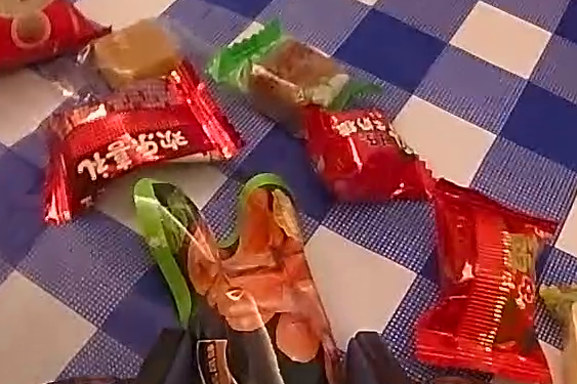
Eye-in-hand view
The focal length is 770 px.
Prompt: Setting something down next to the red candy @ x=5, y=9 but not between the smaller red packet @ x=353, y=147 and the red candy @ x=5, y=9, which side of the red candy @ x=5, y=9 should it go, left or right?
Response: left

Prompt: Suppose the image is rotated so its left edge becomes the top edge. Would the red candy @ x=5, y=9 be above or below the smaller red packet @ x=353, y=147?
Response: above

